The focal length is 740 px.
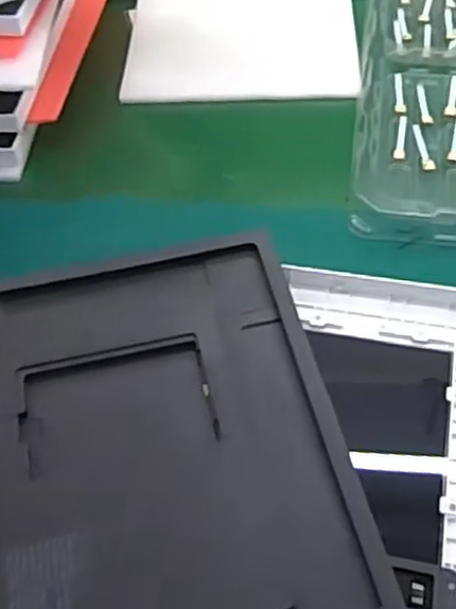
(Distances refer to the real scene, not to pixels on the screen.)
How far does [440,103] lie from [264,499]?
17.97 inches

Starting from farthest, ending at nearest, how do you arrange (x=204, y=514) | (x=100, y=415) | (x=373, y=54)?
(x=373, y=54)
(x=100, y=415)
(x=204, y=514)

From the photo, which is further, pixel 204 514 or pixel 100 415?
pixel 100 415

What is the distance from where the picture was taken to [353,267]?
23.57 inches

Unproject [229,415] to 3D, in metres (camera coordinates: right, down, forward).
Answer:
(0.001, 0.068, 0.461)

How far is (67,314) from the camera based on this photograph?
1.700 feet

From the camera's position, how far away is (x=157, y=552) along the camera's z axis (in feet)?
1.35

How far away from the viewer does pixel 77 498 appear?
1.422 ft

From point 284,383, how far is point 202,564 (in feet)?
0.40

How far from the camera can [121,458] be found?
17.69 inches

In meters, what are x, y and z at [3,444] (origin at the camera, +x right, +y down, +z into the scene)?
(-0.135, 0.084, 0.451)

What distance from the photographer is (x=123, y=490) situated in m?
0.44

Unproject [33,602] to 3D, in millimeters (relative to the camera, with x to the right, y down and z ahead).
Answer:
(-102, 155, 395)

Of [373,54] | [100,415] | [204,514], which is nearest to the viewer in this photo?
[204,514]

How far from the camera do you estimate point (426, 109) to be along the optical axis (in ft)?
2.33

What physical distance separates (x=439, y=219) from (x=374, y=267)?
0.07 m

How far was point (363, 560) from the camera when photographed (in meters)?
0.41

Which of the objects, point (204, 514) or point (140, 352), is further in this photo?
point (140, 352)

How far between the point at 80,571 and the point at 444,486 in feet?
0.70

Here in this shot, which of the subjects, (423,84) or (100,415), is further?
(423,84)

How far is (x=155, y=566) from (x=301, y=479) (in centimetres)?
9.5

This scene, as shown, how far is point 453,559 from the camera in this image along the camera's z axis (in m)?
0.42

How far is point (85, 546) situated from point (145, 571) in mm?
37
